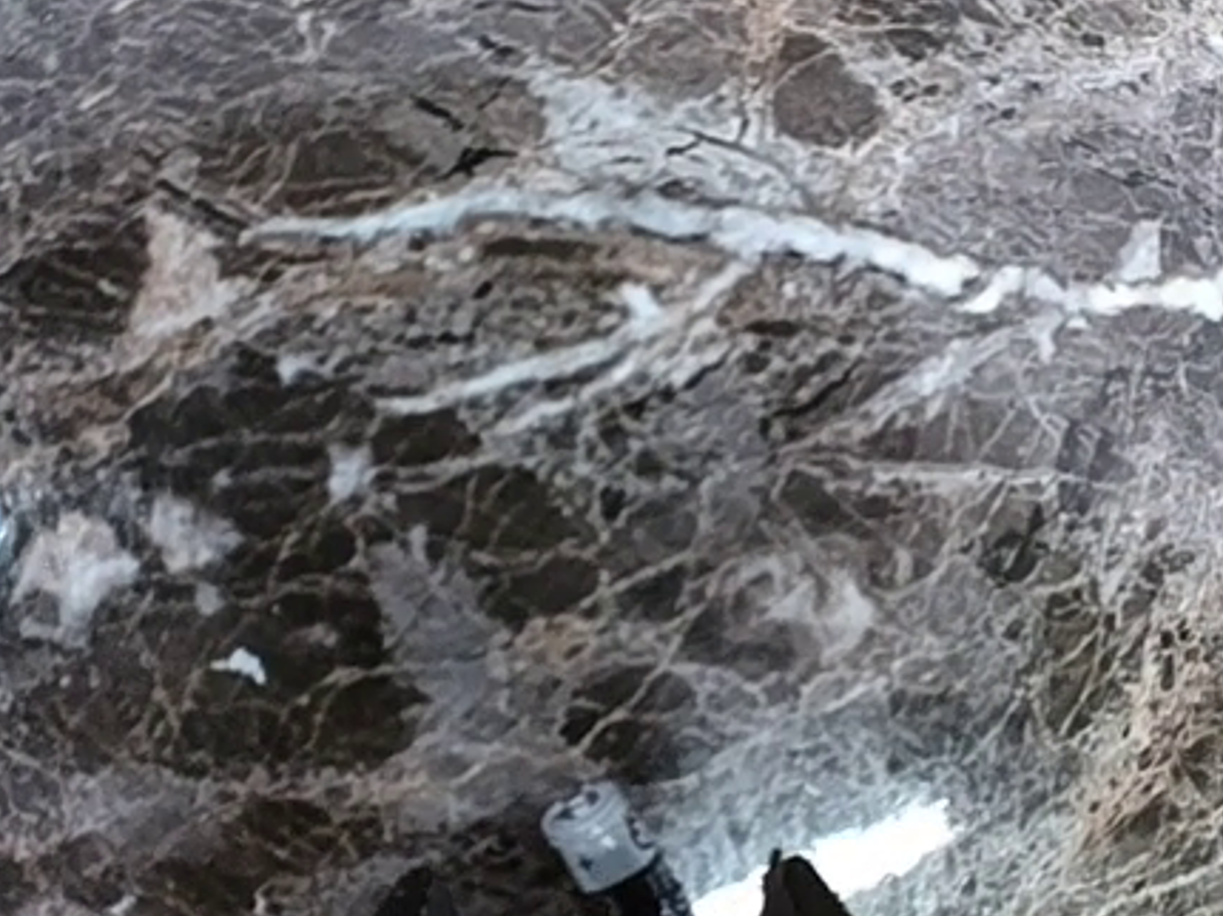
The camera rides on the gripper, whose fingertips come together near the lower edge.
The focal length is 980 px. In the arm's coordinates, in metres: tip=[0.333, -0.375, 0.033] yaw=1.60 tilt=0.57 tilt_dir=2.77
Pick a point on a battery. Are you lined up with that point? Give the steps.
Battery: pixel (595, 832)
Where the gripper would land: (586, 867)
Error right in the picture ≈ 0.001 m
Error up in the picture ≈ 0.005 m
Picture right, in the arm's axes = (cos(yaw), sin(yaw)) = (cos(1.60), sin(1.60)) = (-0.029, 1.000)
Picture up, in the arm's axes = (-sin(yaw), cos(yaw)) = (-1.000, -0.029)
Move = error right * picture right + error up * picture up = 0.001 * (-0.029, 1.000) + 0.005 * (-1.000, -0.029) = (-0.005, 0.001) m
Goal = tip + move = (0.333, -0.375) + (-0.005, 0.001) = (0.328, -0.374) m
Distance to move = sqrt((-0.005)^2 + 0.001^2) = 0.005 m
Lined up (within 0.02 m)? 0.005 < 0.02, so yes
